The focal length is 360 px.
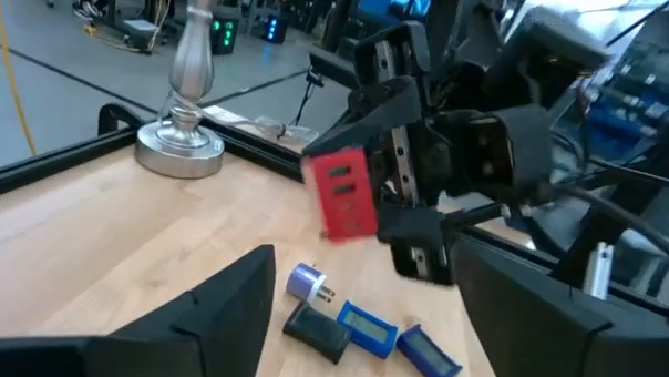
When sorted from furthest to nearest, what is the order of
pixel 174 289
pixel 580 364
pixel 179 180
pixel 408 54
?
pixel 179 180
pixel 174 289
pixel 408 54
pixel 580 364

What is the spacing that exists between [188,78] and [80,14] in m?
4.495

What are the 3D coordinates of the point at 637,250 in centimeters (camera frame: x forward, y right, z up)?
(119.7, 101.4, -20.6)

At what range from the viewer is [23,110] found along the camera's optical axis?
204.5 cm

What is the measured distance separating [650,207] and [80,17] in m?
4.935

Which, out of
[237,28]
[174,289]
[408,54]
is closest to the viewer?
[408,54]

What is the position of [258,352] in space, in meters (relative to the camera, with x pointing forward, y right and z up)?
(0.090, -0.019, -0.041)

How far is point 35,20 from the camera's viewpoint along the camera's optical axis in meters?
3.408

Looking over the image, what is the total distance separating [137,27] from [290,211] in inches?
157.96

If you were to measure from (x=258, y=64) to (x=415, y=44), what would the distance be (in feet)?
15.925

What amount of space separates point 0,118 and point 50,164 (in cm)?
210.8

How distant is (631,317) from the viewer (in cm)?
6.3

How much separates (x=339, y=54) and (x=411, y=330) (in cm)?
87.4

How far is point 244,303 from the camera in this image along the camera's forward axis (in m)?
0.078

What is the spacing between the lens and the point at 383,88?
0.764ft

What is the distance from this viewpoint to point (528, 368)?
0.074 meters

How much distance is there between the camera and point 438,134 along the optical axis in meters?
0.241

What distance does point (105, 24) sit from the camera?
3.689m

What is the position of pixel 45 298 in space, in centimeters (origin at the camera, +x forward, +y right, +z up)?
(29.6, -24.3, -9.3)

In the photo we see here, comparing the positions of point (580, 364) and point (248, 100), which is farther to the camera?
point (248, 100)

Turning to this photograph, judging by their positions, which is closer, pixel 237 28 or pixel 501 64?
pixel 501 64

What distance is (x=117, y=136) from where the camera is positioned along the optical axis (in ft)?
1.727

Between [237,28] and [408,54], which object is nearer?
[408,54]
